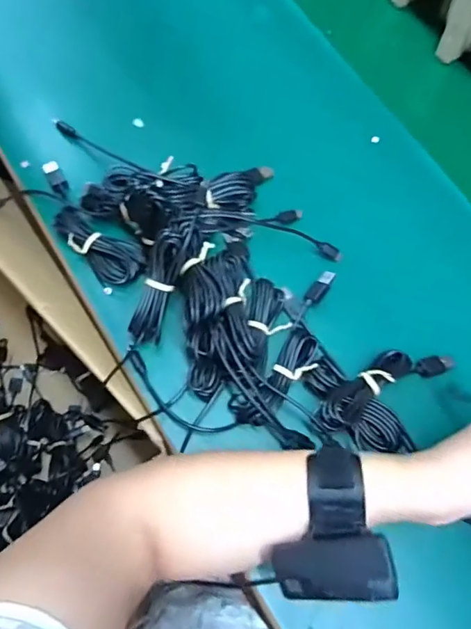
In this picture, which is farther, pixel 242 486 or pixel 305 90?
pixel 305 90

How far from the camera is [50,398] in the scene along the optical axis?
632 mm

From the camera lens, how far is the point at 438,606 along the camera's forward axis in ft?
1.213

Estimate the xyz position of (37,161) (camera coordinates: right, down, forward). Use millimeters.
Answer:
(-183, -141, 467)

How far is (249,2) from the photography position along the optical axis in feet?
1.816

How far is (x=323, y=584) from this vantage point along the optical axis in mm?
295

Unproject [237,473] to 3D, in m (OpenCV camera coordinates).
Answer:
(0.002, 0.111, 0.353)

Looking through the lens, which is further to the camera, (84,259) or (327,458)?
(84,259)

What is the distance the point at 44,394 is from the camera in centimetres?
63.2

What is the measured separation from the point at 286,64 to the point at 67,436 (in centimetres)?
49.4

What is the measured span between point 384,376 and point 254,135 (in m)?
0.309

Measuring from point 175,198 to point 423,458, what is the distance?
11.01 inches

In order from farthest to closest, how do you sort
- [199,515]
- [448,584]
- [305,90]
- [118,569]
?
[305,90] → [448,584] → [199,515] → [118,569]

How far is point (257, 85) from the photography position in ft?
1.812

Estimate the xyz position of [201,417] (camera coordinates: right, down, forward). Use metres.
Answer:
(-0.026, 0.079, 0.387)

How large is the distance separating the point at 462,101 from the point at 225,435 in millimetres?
439

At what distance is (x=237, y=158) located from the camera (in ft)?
1.788

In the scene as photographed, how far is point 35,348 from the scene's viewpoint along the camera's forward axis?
2.222ft

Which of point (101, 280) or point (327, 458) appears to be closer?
point (327, 458)

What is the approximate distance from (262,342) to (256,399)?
1.98 inches

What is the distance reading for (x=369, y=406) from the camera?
1.262ft

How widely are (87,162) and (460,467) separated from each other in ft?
1.308

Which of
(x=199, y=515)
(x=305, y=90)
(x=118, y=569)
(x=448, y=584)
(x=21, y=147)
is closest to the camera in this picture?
(x=118, y=569)
